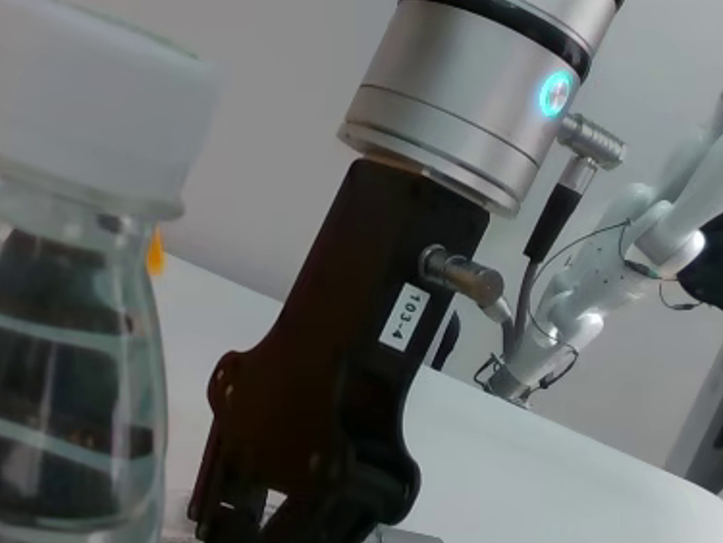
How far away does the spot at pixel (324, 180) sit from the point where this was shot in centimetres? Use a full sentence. The distance from the camera to the spot at pixel (324, 180) is 81.1 cm.
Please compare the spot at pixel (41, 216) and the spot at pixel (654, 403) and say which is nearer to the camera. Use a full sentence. Depth-wise, of the spot at pixel (41, 216) and the spot at pixel (654, 403), the nearer is the spot at pixel (41, 216).
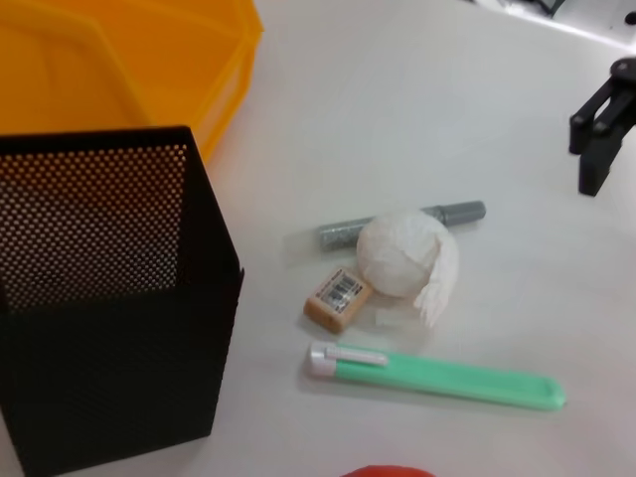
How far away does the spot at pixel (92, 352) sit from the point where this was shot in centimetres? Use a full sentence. The distance from the camera to the spot at pixel (92, 352) is 17.7 cm.
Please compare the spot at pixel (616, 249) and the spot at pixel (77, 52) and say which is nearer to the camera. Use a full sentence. Depth-wise, of the spot at pixel (616, 249) and the spot at pixel (77, 52), the nearer is the spot at pixel (77, 52).
